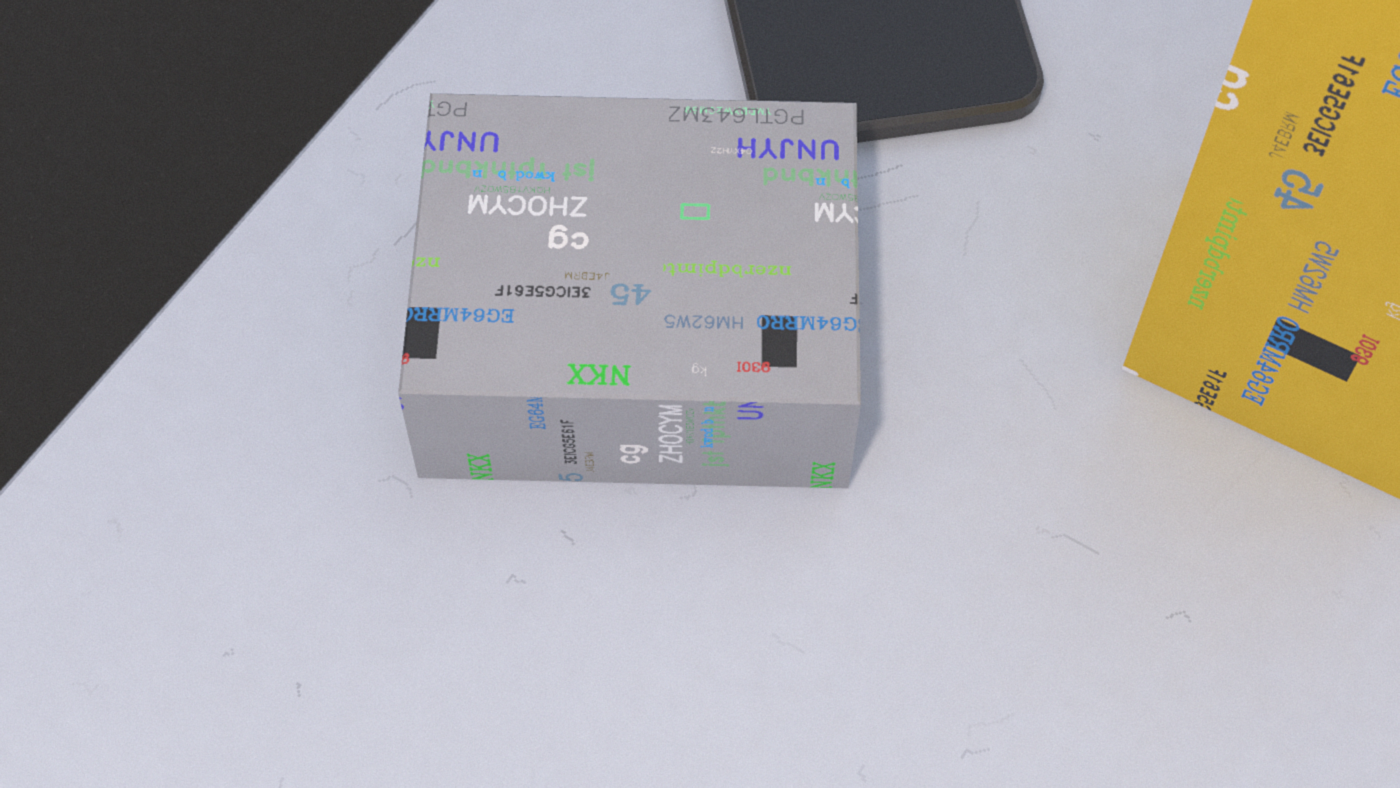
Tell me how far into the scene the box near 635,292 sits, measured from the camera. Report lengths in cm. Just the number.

48.8

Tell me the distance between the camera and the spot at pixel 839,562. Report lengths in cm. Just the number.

50.2

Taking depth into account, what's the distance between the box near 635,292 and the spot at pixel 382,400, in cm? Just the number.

7.5

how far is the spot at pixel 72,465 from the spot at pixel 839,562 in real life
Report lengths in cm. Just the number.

18.4

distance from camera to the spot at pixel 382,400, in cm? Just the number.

52.2

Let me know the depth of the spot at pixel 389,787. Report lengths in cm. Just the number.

47.5

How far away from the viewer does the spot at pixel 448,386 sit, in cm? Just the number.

47.6

